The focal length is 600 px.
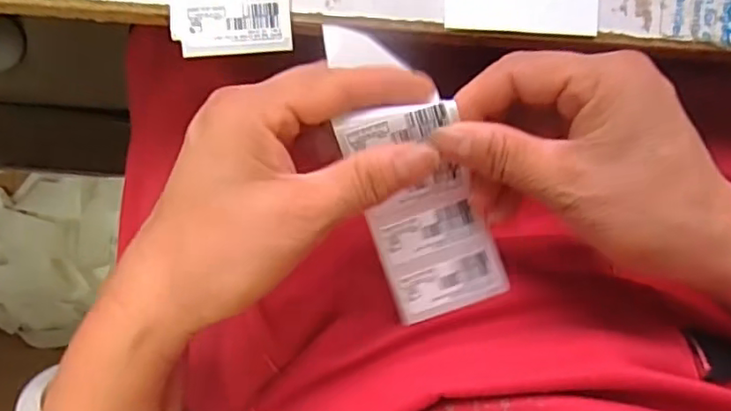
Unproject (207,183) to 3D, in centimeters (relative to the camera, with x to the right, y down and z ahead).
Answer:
(-5.6, -0.8, 21.8)

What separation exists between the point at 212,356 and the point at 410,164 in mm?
160

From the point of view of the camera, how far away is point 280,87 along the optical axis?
0.230 m

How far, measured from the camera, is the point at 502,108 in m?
0.244

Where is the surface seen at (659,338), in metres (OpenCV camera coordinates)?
(0.123, 0.056, 0.244)

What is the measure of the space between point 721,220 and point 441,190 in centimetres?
11.2

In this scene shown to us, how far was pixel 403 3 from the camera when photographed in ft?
0.975

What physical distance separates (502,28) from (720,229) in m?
0.142

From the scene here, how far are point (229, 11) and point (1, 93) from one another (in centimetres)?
74.7

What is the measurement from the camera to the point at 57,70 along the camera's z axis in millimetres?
914

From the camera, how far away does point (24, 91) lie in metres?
0.897

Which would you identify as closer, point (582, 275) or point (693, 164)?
point (693, 164)

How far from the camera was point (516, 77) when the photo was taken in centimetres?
23.5

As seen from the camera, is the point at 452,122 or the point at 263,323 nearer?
the point at 452,122

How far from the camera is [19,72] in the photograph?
34.52 inches

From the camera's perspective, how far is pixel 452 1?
291 mm

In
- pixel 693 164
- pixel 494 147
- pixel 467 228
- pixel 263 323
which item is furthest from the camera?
pixel 263 323

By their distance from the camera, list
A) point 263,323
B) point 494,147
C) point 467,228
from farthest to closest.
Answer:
point 263,323 → point 467,228 → point 494,147

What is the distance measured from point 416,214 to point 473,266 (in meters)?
0.037

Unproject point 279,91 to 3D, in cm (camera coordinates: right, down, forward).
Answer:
(-3.3, -4.3, 22.9)

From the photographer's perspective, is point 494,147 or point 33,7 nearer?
point 494,147

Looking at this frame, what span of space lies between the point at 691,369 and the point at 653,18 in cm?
17.4

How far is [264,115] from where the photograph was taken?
8.79 inches
